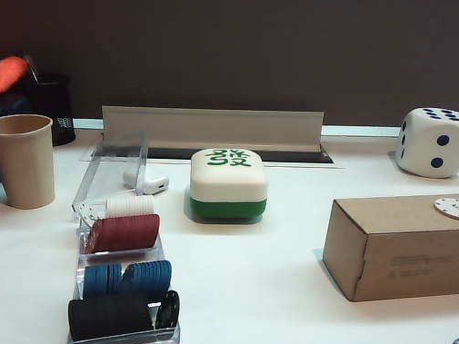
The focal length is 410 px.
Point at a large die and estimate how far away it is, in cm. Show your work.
Position in the image: (436, 136)
Edge pixels: (429, 177), (441, 109)
Apparent span = √((441 - 429)² + (177 - 109)²) = 69 px
Actual span ≈ 10.0 cm
Distance = focal length · actual span / apparent span = 410 · 10.0 / 69 = 59.4 cm
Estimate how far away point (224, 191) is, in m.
0.440
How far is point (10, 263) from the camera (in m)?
0.390
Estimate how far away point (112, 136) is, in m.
0.714
